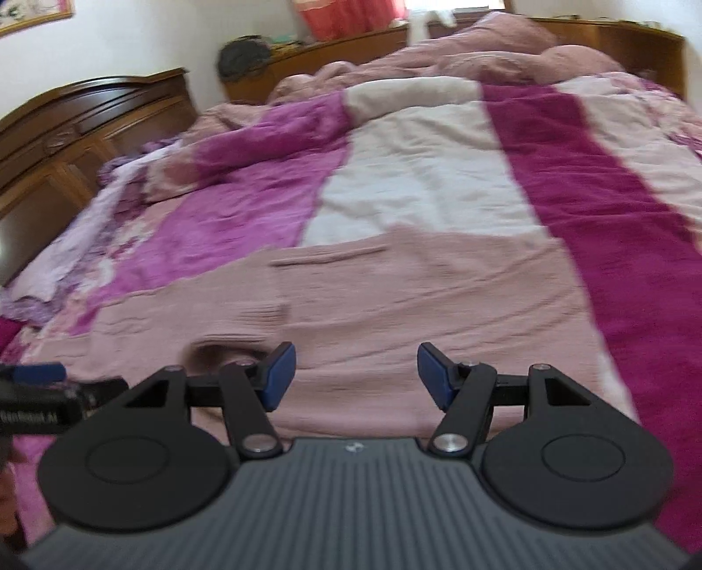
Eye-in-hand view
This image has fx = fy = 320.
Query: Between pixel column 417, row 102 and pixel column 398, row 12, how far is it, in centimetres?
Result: 192.8 cm.
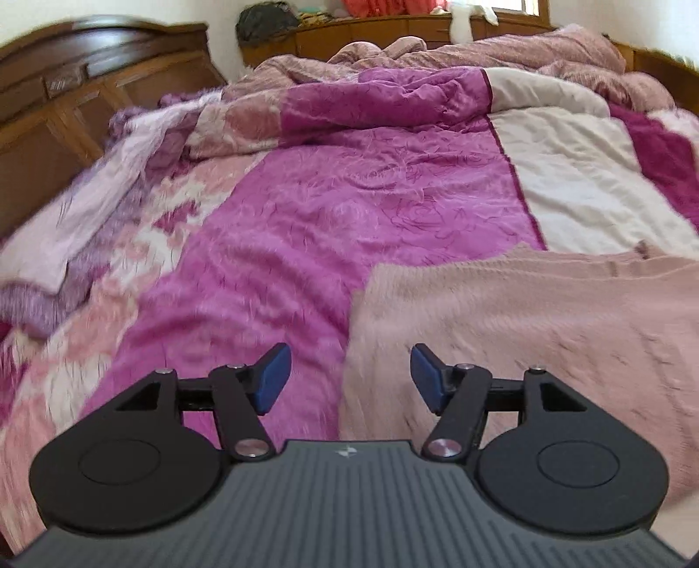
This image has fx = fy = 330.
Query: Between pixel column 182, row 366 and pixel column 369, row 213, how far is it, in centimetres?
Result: 23.8 cm.
